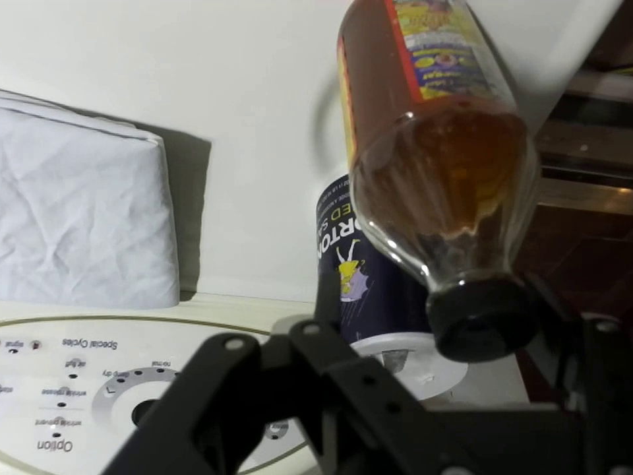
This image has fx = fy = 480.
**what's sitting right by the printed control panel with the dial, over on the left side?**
a folded pale cloth is lying next to the panel.

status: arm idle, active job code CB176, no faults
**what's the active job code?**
CB176

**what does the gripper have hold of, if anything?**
it seems to have a clear bottle of brown liquid by its black cap end.

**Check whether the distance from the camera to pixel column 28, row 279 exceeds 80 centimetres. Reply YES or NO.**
NO

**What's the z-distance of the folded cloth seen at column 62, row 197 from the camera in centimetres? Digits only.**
31.1

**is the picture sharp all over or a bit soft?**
it's a bit soft and grainy, especially up close to the camera.

